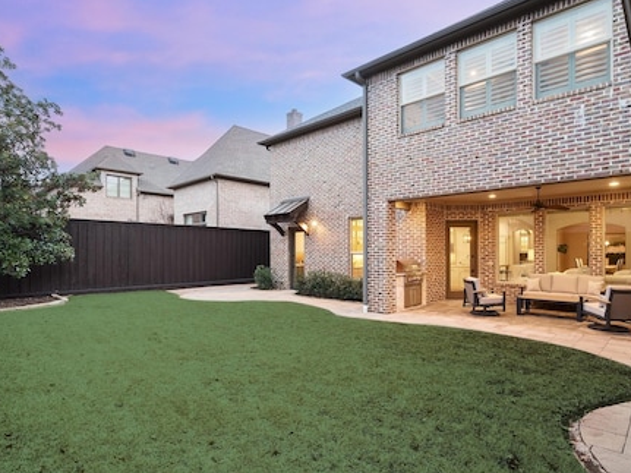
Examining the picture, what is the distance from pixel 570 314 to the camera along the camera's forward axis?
8.62 metres

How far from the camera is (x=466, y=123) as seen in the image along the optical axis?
752cm

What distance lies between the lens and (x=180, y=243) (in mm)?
14960

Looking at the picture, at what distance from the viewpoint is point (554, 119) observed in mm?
6371

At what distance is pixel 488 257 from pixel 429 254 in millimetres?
1766

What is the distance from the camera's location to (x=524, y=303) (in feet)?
29.1

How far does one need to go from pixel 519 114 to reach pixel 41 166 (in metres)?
11.2

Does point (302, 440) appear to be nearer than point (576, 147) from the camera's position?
Yes

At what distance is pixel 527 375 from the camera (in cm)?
424

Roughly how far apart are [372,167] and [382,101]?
151cm

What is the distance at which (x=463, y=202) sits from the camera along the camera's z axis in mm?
10579

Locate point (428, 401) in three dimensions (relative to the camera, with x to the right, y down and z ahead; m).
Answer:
(1.03, 1.51, 3.46)

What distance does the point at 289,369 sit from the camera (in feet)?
14.6

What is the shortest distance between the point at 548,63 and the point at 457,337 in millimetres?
4827

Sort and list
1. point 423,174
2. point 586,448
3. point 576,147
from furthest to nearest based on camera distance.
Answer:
point 423,174 → point 576,147 → point 586,448

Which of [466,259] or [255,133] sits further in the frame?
[255,133]

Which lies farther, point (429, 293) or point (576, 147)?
point (429, 293)

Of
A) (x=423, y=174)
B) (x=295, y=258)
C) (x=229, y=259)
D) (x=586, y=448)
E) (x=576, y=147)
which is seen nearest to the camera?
(x=586, y=448)

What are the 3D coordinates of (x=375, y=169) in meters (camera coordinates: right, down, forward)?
(1.42, -1.56, 9.12)

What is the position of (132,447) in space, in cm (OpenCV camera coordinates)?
(-126, 146, 263)

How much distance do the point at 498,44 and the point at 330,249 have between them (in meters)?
6.90

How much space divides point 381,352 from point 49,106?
34.7 feet

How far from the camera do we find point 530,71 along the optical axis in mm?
6723
